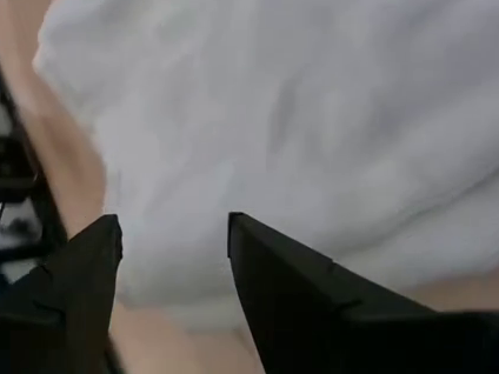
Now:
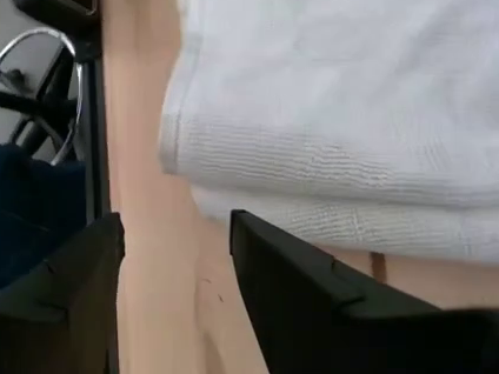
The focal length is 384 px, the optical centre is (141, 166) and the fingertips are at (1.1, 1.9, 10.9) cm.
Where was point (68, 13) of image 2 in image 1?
[12, 190]
